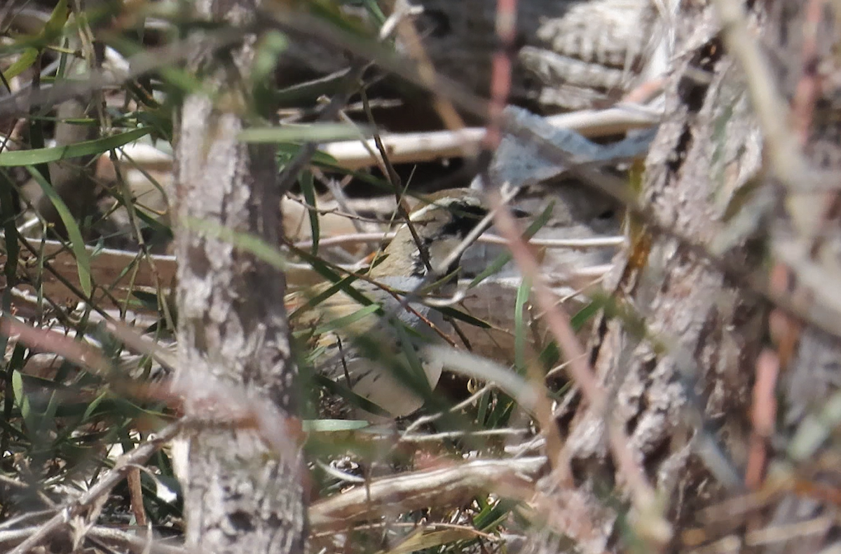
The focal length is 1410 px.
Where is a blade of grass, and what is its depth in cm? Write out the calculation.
Pixel: (71, 231)
Edges: (0, 154), (89, 297)
Size in the image = √((89 - 0)² + (297 - 154)²) = 168 px
Real size ≈ 7.9 cm
Depth = focal length · real size / size in the image = 1410 · 7.9 / 168 = 66.3 cm
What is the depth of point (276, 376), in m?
0.481
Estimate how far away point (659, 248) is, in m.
0.483
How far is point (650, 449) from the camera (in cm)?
48.2
